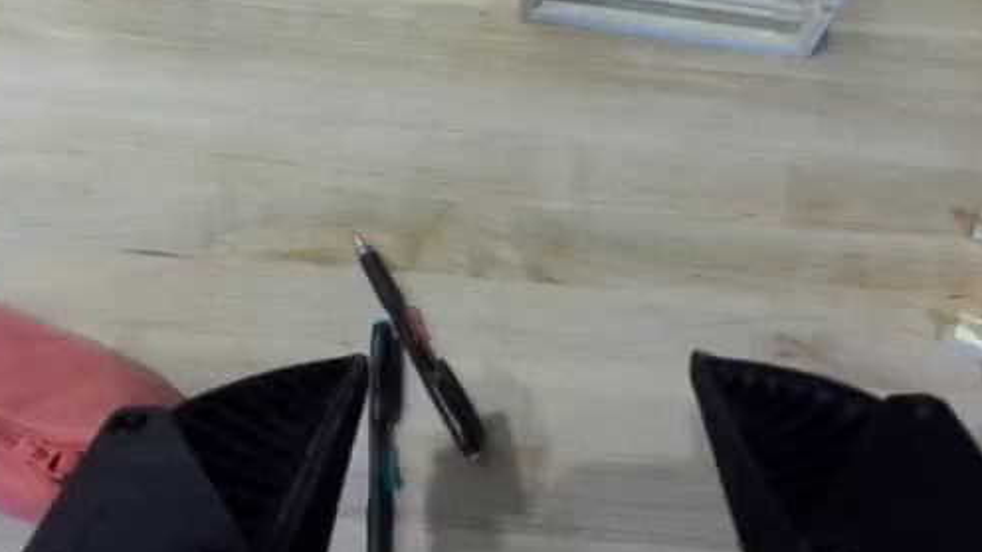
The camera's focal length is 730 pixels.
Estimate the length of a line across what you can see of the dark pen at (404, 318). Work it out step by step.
Actual size: about 14.3 cm
Opposite edges: (359, 236), (480, 454)
Apparent size = sqrt((480 - 359)^2 + (454 - 236)^2) = 249 px
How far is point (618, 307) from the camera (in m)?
0.403
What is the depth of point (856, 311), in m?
0.401
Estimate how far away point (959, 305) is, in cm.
40.2
